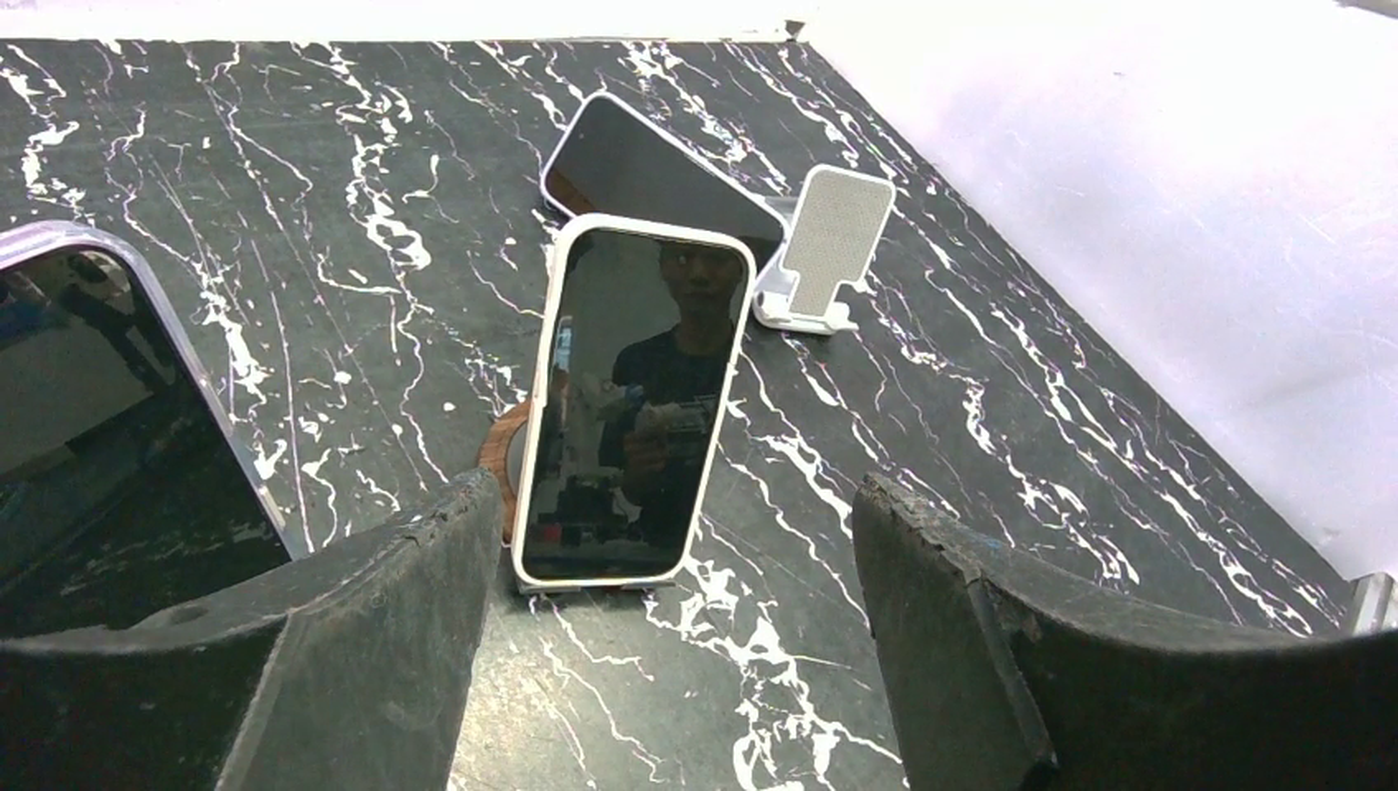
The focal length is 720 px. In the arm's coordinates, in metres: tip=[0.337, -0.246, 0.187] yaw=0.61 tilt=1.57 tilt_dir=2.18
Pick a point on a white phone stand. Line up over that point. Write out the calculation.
White phone stand: at (836, 215)
Spot straight below the gripper: (504, 714)
Offset right in the image ≈ 0.139 m
Offset up in the image ≈ 0.283 m
Image right, in the arm's axes = (cos(yaw), sin(yaw)) = (cos(0.61), sin(0.61)) = (0.820, 0.573)
Image up, in the arm's axes = (-sin(yaw), cos(yaw)) = (-0.573, 0.820)
Move = offset right × image right + offset up × image up = 0.139 × (0.820, 0.573) + 0.283 × (-0.573, 0.820) = (-0.048, 0.312) m
Goal = tip + move = (0.337, -0.246) + (-0.048, 0.312) = (0.289, 0.066) m
Length of the move = √((-0.048)² + 0.312²) = 0.316 m
Already lined up (within 0.02 m)? 0.316 ≥ 0.02, so no
